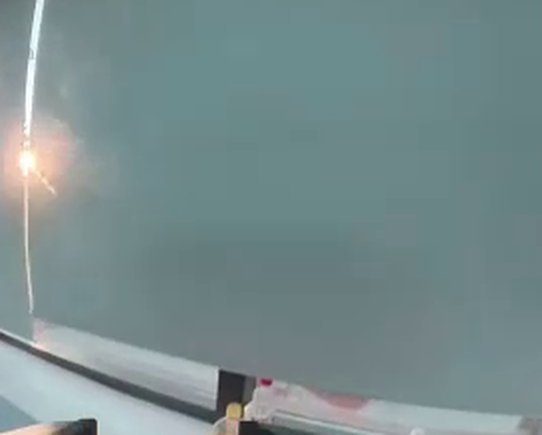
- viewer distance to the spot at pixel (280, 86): 686 millimeters
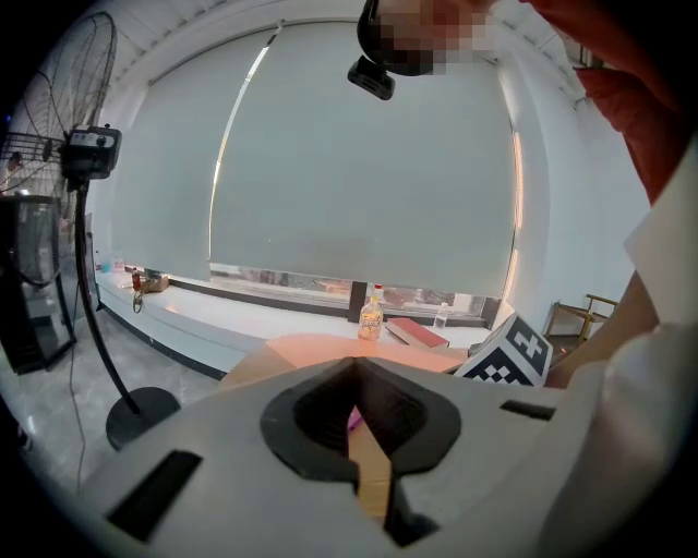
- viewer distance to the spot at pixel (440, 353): 516 millimeters
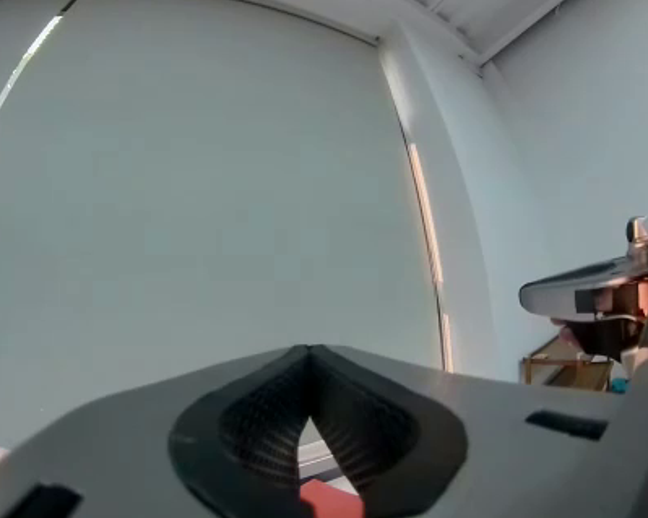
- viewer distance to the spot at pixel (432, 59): 1143 millimeters
